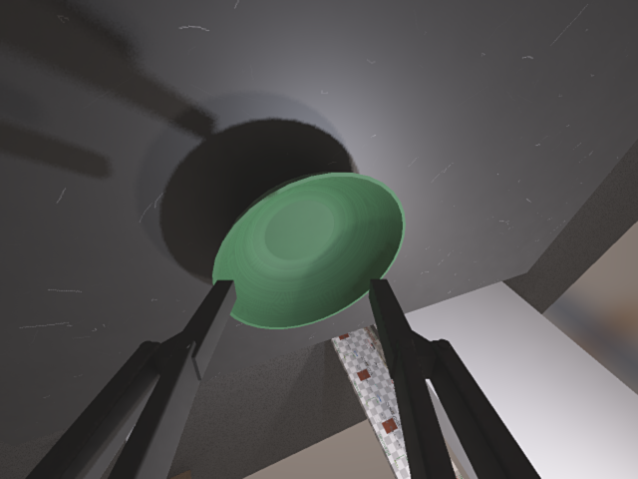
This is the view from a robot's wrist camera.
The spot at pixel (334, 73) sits 16.1 cm from the gripper's fingertips.
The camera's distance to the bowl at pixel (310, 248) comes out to 30.0 cm.
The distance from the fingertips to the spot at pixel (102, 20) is 17.8 cm.
